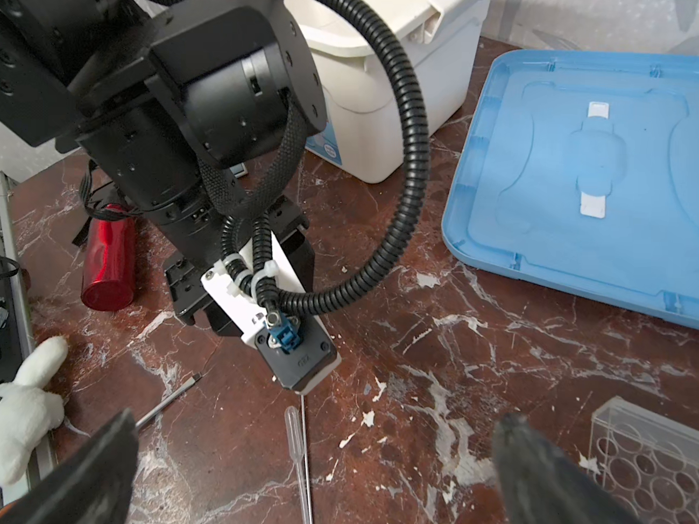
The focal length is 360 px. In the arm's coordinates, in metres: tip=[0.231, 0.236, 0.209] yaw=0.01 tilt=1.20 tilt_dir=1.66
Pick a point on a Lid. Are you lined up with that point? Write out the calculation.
Lid: pixel (616, 195)
Where the gripper would land if it went straight down: (368, 513)
Offset right in the image ≈ 0.258 m
Offset up in the image ≈ 0.217 m
Image right, in the arm's axes = (cos(yaw), sin(yaw)) = (cos(0.01), sin(0.01)) = (1.000, 0.010)
Image up, in the arm's axes = (-sin(yaw), cos(yaw)) = (-0.010, 1.000)
Move = offset right × image right + offset up × image up = 0.258 × (1.000, 0.010) + 0.217 × (-0.010, 1.000) = (0.256, 0.220) m
Goal = tip + move = (0.231, 0.236) + (0.256, 0.220) = (0.487, 0.456) m
Distance to move = √(0.256² + 0.220²) = 0.338 m
Lined up (within 0.02 m)? 0.338 ≥ 0.02, so no
